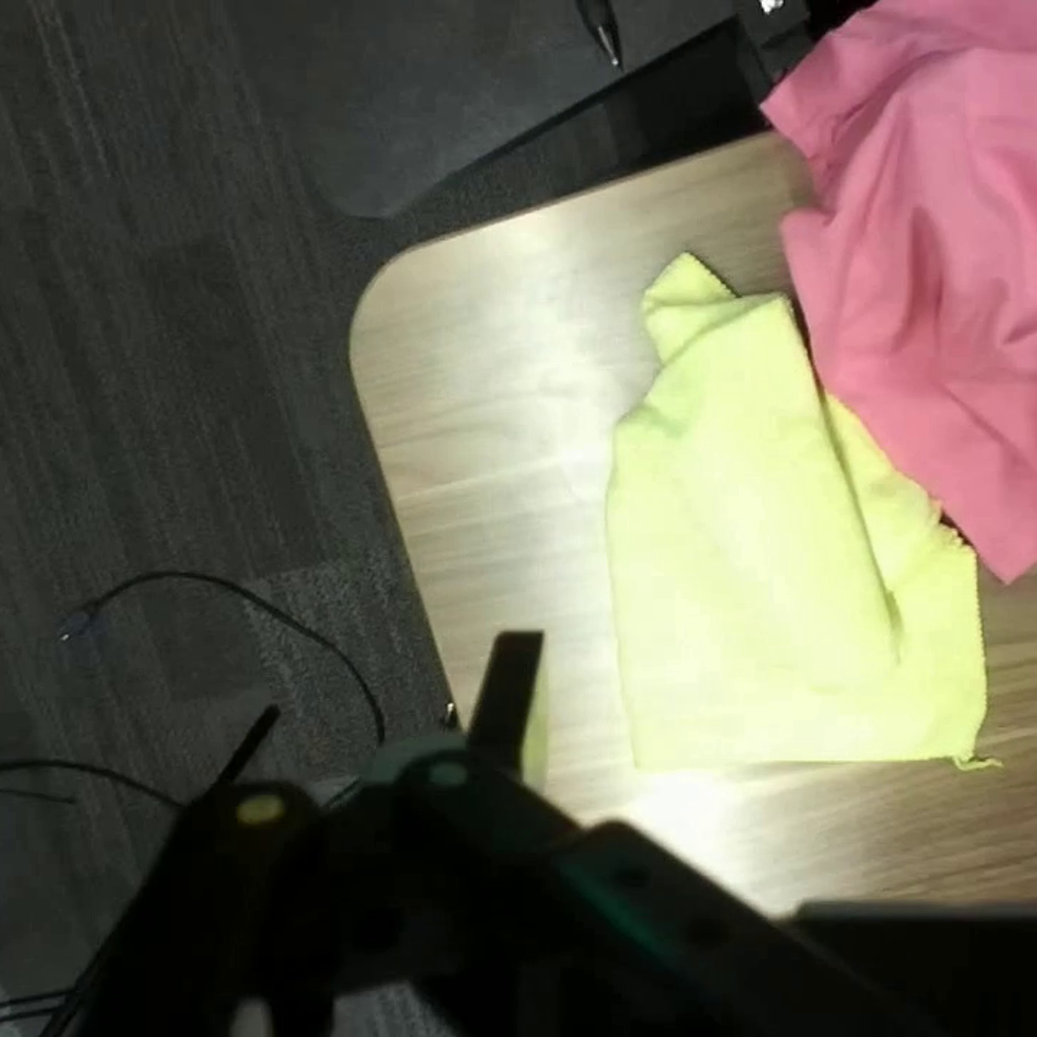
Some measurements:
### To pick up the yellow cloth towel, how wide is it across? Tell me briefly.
14.0 cm wide.

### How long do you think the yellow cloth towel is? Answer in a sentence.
I make the yellow cloth towel about 20.4 cm.

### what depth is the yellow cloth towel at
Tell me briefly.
Maybe 42.6 cm.

